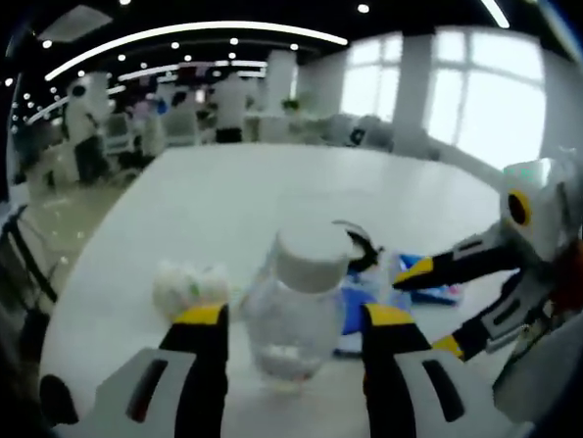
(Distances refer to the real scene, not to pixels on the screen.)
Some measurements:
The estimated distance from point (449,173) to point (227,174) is 1.43 m.
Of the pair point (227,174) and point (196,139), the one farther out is point (196,139).
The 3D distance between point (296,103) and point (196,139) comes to 1.96 m.
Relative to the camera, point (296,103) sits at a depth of 3.20 m.
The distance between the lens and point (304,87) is 5.26 m.
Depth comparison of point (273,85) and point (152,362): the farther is point (273,85).
